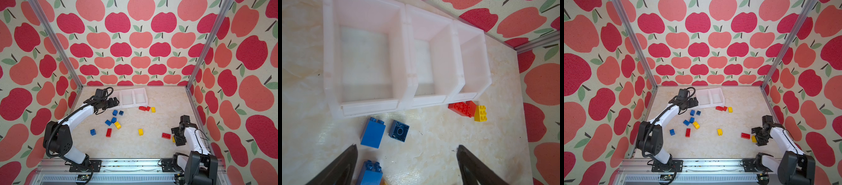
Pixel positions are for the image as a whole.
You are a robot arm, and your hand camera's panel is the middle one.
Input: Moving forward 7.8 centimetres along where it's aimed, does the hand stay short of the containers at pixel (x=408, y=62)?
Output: Yes.
